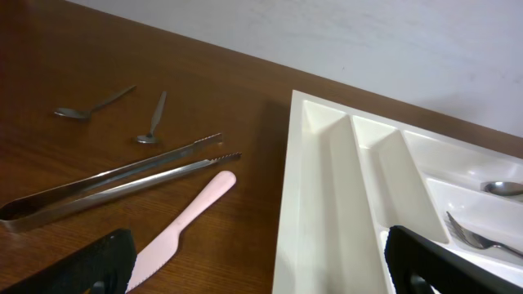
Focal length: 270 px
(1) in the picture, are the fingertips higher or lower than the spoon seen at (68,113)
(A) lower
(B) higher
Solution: A
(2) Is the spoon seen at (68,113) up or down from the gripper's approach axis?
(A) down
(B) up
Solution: A
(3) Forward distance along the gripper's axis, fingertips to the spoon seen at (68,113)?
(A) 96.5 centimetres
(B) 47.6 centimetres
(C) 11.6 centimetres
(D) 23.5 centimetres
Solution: D
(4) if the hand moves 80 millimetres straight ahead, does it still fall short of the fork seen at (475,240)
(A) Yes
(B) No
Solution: A
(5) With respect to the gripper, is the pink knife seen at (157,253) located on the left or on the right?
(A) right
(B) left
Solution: B
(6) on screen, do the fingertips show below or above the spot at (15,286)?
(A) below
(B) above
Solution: B
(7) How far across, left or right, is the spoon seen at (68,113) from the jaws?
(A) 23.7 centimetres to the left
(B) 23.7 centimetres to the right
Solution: A
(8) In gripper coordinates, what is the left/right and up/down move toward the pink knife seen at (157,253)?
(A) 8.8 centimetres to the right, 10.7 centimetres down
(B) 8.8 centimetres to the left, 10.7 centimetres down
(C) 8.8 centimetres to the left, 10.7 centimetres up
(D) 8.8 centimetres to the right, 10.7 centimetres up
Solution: B
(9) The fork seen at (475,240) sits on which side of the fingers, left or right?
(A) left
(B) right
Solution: B
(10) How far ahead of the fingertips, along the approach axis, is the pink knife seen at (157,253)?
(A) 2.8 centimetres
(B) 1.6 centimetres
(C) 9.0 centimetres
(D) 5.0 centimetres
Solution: C
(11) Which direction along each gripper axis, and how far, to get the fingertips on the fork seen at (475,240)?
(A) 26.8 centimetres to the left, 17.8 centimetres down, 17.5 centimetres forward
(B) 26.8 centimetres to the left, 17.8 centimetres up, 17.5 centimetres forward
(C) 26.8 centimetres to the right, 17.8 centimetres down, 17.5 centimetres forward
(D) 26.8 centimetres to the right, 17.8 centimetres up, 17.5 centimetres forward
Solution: C
